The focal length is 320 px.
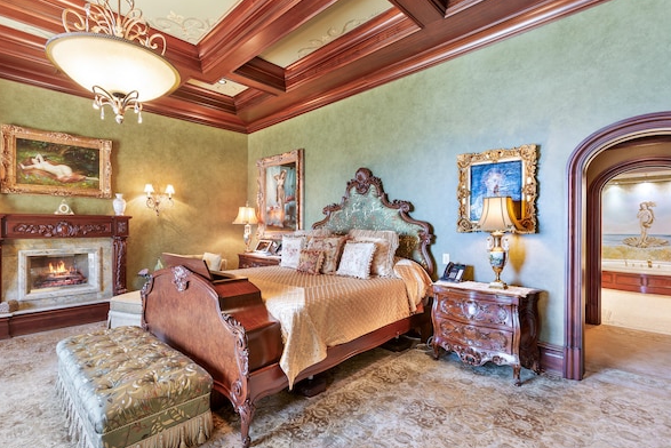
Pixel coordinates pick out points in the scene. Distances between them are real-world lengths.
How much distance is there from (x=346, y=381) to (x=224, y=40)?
385 centimetres

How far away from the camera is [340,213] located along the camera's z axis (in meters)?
4.82

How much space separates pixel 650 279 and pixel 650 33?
20.9 ft

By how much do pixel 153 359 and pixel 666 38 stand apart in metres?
4.51

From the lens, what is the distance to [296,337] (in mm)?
2227

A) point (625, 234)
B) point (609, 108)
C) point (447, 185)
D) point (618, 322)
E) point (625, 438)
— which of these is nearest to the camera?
point (625, 438)

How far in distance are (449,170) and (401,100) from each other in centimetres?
117

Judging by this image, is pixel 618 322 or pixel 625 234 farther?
pixel 625 234

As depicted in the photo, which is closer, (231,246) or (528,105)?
(528,105)

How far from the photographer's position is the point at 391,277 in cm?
347

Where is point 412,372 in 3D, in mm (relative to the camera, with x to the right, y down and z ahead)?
(712, 1386, 2981)

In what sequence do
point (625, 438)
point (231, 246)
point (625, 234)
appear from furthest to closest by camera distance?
point (625, 234), point (231, 246), point (625, 438)

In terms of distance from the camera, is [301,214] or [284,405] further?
[301,214]

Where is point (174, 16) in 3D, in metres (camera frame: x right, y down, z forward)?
(-1.74, -2.22, 3.44)

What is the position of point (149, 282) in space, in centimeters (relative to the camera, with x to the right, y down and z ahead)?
(-182, 58, 305)

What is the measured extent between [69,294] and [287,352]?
405 cm

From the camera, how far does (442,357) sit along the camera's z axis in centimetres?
333

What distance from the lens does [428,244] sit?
383 cm

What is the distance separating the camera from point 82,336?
2405 millimetres

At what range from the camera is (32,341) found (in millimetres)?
3692

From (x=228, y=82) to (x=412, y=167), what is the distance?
320 cm

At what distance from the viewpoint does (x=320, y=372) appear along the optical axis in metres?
2.56

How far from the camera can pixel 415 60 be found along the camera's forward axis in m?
3.97
